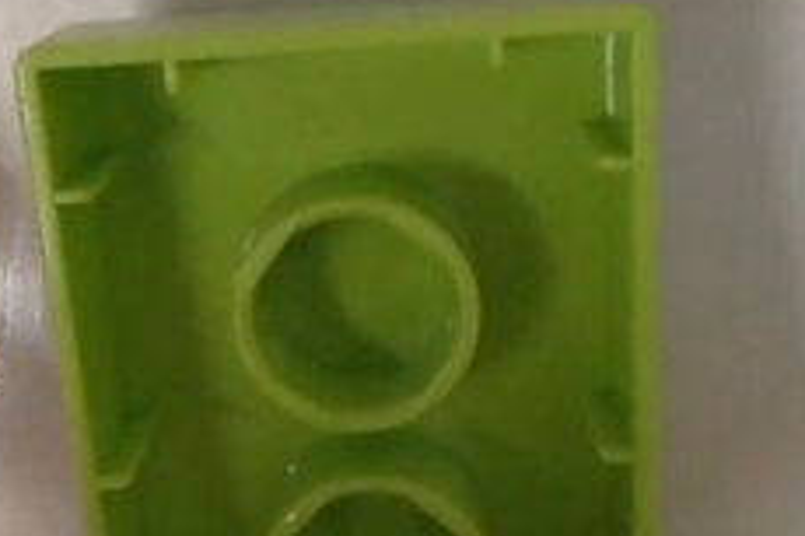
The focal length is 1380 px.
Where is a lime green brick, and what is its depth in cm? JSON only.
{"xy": [351, 243], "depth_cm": 7.7}
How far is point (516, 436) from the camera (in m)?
0.08
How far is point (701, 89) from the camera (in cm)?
8.3
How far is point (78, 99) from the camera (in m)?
0.07
